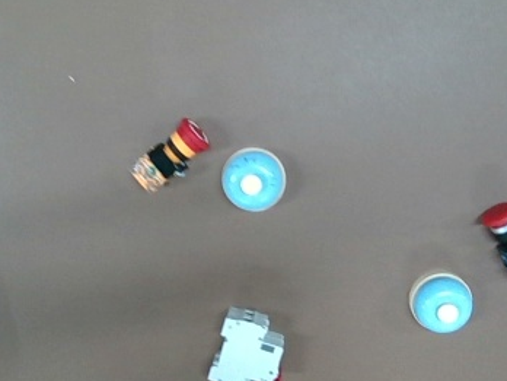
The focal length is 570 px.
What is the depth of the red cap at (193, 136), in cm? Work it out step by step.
Physical size ≈ 3.5 cm
Edges: (181, 121), (204, 149)
Apparent size = √((204 − 181)² + (149 − 121)²) = 36 px
Distance = focal length × physical size / apparent size = 570 × 3.5 / 36 = 55.4 cm
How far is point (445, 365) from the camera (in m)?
0.616
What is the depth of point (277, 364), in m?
0.586
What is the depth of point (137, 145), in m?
0.577
